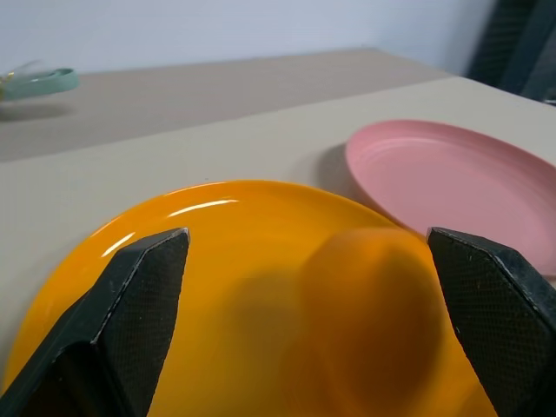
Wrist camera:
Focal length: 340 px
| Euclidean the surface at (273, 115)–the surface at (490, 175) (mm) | 214 |
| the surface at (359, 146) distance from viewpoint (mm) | 287 |
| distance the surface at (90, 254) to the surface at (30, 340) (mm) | 46 |
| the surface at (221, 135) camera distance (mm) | 318 |
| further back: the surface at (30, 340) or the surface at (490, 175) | surface at (490, 175) |
